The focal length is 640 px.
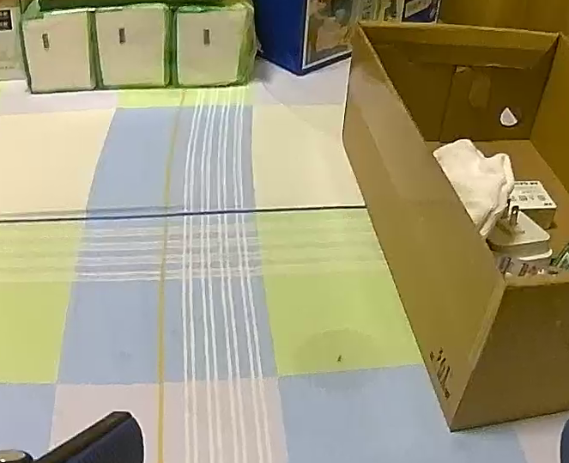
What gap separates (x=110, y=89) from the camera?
0.681 m

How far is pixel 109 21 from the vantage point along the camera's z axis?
630mm

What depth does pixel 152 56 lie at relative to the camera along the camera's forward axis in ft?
2.173

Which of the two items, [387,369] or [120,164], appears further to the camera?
[120,164]

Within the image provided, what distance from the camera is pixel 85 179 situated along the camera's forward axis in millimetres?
559

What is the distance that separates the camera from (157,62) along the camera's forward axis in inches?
26.31

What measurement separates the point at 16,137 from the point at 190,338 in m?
0.320

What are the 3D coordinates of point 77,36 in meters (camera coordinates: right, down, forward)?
(-0.222, -0.206, 0.634)

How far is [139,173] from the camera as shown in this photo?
1.871 feet

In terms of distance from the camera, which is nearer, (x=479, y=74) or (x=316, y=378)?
(x=316, y=378)

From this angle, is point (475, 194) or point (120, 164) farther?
point (120, 164)

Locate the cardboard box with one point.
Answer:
(549, 225)

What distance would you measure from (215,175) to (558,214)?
1.033 ft

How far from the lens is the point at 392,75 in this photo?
57.6 centimetres

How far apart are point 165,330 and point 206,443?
0.316 ft

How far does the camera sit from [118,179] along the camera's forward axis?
56.2 centimetres

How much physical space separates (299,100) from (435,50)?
173 millimetres

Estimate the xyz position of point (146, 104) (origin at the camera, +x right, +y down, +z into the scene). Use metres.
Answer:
(-0.147, -0.134, 0.661)
